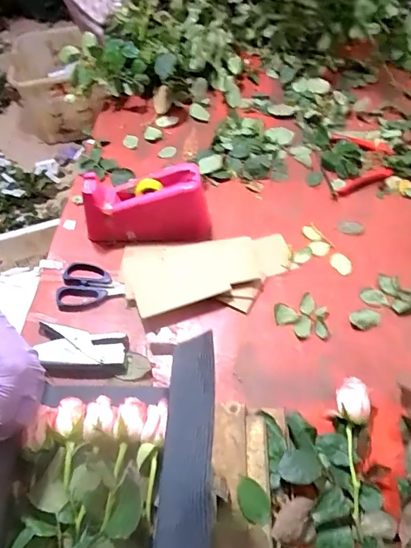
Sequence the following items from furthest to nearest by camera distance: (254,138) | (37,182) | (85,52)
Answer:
(37,182) → (85,52) → (254,138)

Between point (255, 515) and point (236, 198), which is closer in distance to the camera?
point (255, 515)

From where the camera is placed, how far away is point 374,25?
1013 millimetres

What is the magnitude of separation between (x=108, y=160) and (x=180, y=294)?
0.345 metres

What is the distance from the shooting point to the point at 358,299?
0.651 meters

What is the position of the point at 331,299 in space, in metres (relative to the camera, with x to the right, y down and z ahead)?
(0.187, 0.037, 0.654)

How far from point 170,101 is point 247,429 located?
69.7 cm

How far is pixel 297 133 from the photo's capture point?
883 millimetres

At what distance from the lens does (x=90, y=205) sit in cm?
68.8

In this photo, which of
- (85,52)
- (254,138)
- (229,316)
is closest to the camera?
(229,316)

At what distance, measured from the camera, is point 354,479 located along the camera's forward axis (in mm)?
500

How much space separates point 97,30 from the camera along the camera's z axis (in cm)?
125.0

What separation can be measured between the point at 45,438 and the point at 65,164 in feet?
5.656

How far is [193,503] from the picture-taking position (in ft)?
1.081

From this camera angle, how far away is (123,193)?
2.318 feet

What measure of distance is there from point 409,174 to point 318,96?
268 mm

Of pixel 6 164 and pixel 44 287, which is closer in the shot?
pixel 44 287

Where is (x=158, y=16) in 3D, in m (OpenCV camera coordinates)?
(-0.104, -0.570, 0.975)

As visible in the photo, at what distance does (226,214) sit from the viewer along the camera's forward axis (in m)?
0.761

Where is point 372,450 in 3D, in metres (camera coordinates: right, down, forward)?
(0.207, 0.219, 0.546)

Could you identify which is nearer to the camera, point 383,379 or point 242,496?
point 242,496

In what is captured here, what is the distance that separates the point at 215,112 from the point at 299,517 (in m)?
0.745

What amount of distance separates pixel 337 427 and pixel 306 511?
0.108 m
